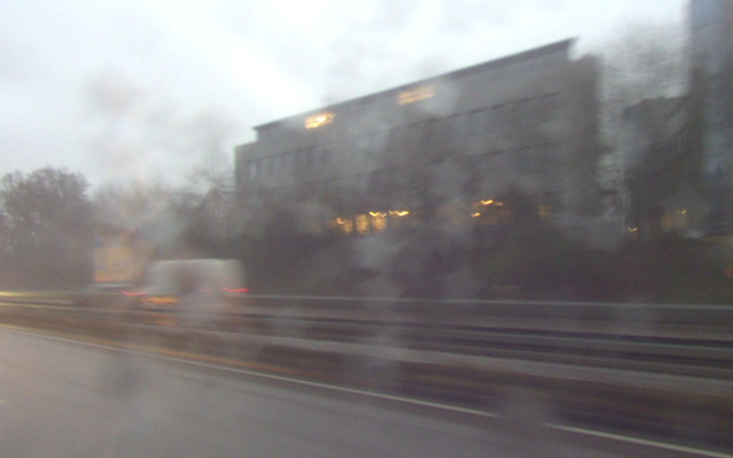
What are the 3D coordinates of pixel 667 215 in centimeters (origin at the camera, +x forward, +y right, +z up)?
(3127, 1538, 66)

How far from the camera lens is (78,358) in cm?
1330

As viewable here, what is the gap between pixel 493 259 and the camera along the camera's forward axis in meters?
32.4

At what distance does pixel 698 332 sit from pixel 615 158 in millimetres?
22136

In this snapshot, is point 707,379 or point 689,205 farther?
point 689,205

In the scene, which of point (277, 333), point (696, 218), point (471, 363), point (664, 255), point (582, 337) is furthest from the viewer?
point (664, 255)

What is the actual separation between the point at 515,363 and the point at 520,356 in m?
0.32

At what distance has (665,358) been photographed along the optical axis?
6.55 metres

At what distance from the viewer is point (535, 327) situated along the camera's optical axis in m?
8.26

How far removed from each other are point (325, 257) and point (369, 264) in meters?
3.39

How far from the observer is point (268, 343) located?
13.8 meters

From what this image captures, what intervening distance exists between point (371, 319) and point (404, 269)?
97.8ft

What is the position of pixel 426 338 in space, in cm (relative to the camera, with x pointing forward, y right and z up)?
(907, 88, -155)

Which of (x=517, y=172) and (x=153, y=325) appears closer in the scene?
(x=153, y=325)

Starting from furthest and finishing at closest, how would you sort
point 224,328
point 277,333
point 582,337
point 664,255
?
point 664,255, point 224,328, point 277,333, point 582,337

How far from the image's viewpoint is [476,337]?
27.6 feet

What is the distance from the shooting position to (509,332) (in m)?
8.91

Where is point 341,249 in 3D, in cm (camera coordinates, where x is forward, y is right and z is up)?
(4109, -157, -130)

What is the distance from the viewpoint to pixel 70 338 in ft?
60.3

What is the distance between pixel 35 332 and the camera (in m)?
21.0

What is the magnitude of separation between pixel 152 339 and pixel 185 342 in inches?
48.2

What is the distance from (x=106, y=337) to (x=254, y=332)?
698 cm
